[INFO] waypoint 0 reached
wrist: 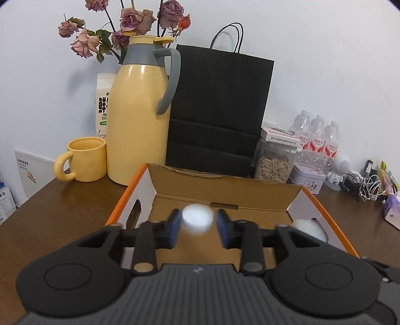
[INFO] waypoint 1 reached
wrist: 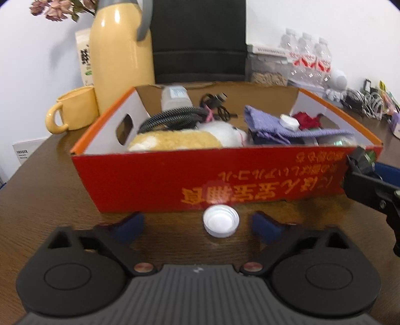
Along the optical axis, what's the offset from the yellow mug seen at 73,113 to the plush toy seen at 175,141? -15.1 centimeters.
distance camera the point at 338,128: 21.9 centimeters.
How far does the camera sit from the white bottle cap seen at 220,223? 14.7 centimeters.
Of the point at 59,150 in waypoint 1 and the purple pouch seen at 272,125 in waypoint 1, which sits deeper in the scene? The point at 59,150 in waypoint 1.
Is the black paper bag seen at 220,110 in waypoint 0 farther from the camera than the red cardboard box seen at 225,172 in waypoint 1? Yes.
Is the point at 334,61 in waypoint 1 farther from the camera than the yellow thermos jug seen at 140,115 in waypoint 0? Yes.
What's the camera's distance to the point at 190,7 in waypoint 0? 42.5 centimeters.
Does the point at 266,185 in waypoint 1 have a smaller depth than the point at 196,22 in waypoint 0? Yes.
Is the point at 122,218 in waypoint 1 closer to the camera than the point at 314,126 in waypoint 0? Yes.
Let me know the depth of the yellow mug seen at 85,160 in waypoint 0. 34.1 centimeters.
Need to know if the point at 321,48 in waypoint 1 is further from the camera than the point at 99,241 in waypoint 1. Yes.
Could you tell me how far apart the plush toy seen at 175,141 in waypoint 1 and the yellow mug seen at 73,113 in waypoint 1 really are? 30.2 centimeters.
